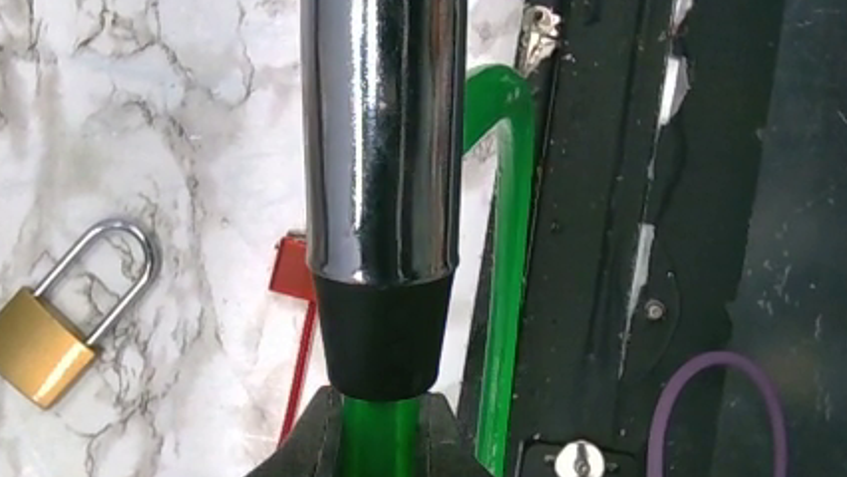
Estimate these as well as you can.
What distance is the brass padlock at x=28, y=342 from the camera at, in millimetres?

Depth: 436 mm.

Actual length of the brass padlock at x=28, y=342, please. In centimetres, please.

Around 11.4 cm, longest side.

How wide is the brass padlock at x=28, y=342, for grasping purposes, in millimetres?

Somewhere near 46 mm.

